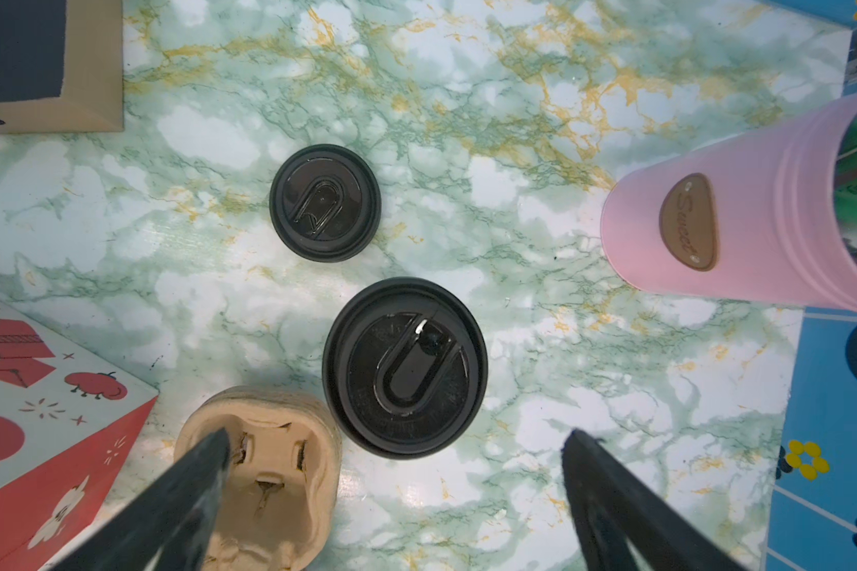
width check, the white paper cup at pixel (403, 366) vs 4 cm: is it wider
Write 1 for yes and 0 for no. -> 1
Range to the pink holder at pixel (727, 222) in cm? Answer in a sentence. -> The pink holder at pixel (727, 222) sits about 20.1 cm away.
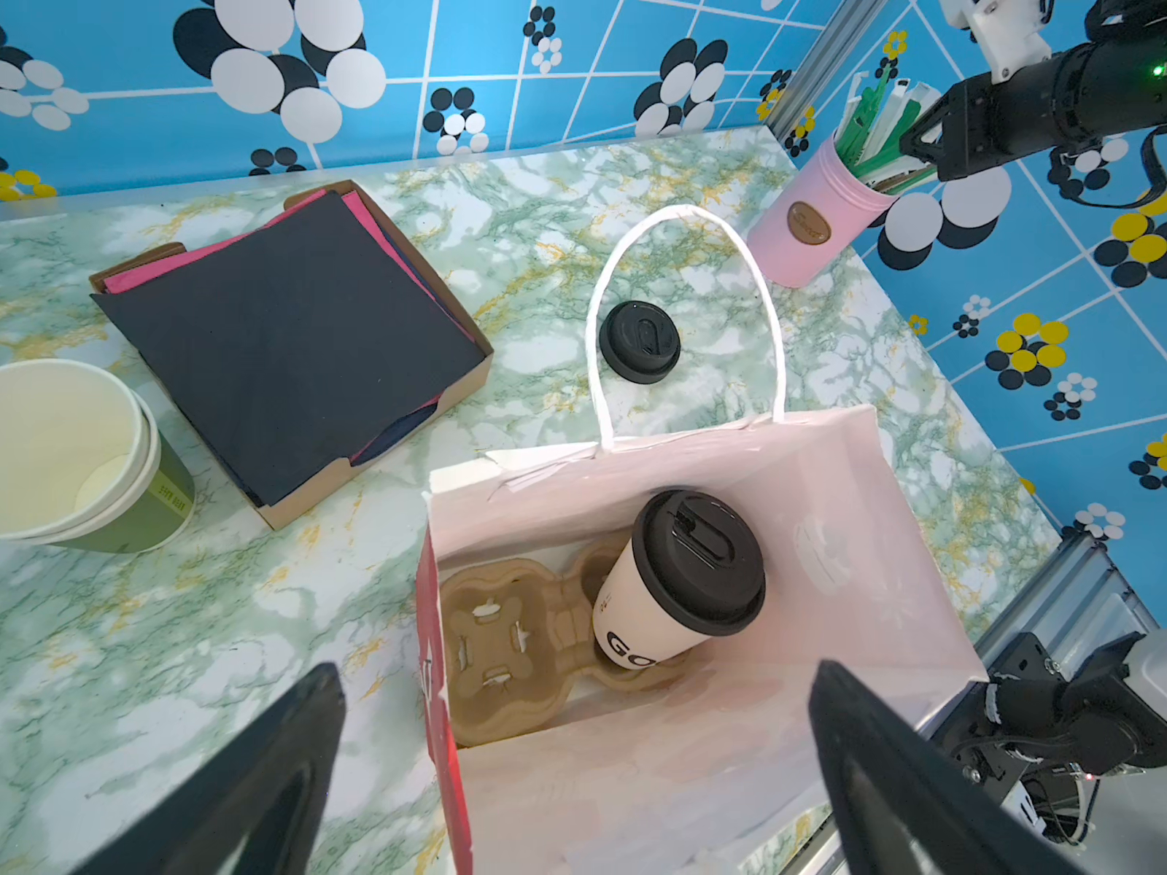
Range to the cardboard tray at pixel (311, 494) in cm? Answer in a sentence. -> The cardboard tray at pixel (311, 494) sits about 33.9 cm away.
